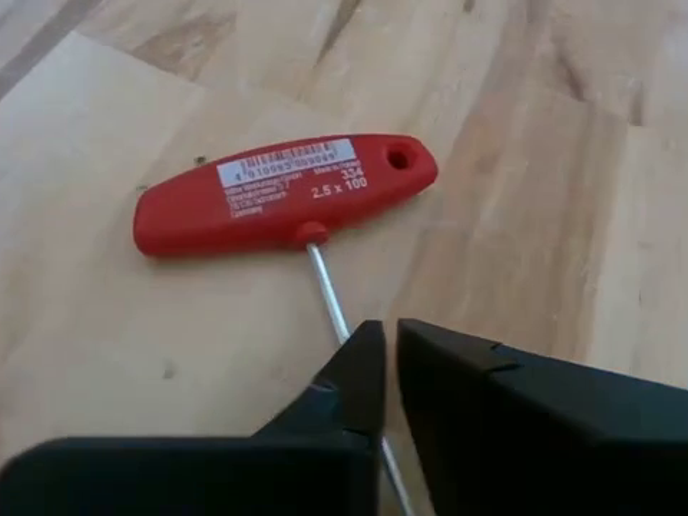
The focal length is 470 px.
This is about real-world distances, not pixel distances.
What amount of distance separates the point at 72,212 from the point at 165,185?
2.7 cm

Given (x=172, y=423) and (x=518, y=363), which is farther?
(x=172, y=423)

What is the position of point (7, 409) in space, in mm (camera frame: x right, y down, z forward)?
(-71, 32, 97)

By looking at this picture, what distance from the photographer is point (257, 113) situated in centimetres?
13.5

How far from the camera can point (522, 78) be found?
15.8cm

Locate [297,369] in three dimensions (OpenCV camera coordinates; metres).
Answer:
(-0.011, 0.026, 0.109)

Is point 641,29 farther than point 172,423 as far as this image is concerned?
Yes

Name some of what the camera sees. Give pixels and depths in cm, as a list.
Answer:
- red T-handle key (278,194): 11.0 cm

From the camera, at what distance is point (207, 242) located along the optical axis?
10.7 cm

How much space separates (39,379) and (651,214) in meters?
0.17

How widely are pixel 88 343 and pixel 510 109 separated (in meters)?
0.14

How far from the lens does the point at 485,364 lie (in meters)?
0.06

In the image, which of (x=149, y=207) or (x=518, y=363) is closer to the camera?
(x=518, y=363)

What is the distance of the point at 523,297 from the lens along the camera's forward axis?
0.412 ft

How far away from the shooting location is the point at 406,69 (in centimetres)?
15.1

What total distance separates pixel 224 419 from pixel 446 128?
10.4 centimetres

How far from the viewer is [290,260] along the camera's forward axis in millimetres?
119

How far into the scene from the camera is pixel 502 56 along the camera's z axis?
0.16m
